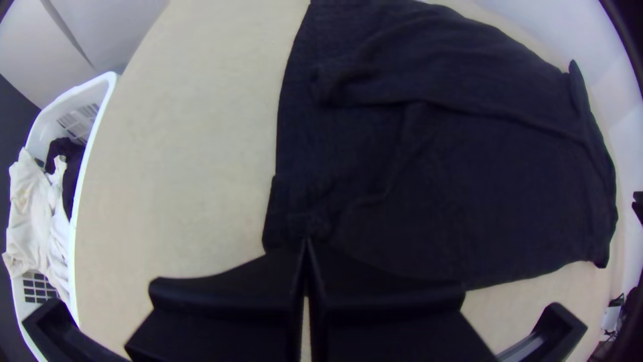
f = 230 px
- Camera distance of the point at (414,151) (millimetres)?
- About 155 millimetres from the camera.
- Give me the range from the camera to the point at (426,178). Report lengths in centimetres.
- 15 centimetres, roughly.
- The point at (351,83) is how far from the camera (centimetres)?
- Looks like 17 centimetres.
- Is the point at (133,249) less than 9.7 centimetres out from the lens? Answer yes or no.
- No
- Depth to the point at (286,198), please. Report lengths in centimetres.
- The point at (286,198) sits about 15 centimetres away.
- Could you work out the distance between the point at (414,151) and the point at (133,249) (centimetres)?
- ~23 centimetres
